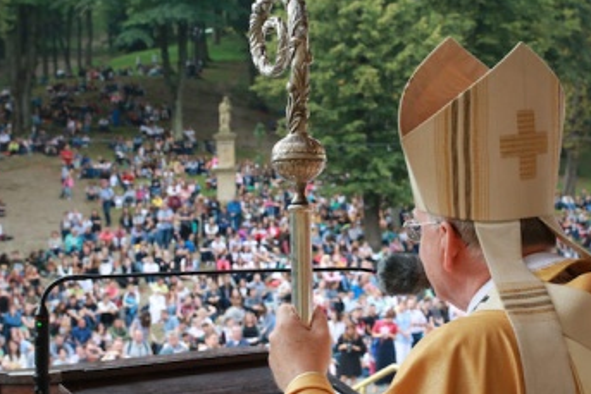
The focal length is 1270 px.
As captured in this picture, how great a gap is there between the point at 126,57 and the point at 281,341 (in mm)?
24474

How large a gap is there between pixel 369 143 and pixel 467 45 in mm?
3203

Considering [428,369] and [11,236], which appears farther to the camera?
[11,236]

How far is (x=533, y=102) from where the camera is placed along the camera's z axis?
146cm

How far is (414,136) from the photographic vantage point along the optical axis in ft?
4.79

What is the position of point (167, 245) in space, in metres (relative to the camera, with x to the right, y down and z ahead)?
(-1.99, 0.75, 20.03)

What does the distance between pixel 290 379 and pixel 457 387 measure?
23 centimetres

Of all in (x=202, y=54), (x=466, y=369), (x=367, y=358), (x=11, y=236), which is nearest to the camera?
(x=466, y=369)

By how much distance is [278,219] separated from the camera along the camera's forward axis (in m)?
20.7

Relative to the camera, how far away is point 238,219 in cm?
2073

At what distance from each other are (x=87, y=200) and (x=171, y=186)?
1437 mm

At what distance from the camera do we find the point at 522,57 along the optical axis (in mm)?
1453

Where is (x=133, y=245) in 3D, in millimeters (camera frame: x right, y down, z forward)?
(-2490, 745, 19817)

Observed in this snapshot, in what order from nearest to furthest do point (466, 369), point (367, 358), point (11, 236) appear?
point (466, 369), point (367, 358), point (11, 236)

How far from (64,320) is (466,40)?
32.9ft

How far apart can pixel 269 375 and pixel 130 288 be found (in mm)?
15273

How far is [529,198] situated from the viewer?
4.71ft

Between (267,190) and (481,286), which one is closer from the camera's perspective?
(481,286)

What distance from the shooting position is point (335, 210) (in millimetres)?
21660

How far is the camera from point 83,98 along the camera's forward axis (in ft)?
80.4

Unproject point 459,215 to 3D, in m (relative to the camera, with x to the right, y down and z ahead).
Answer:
(0.18, 0.02, 1.43)

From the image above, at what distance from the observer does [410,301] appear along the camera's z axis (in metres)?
15.6

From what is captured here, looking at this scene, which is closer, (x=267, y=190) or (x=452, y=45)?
(x=452, y=45)
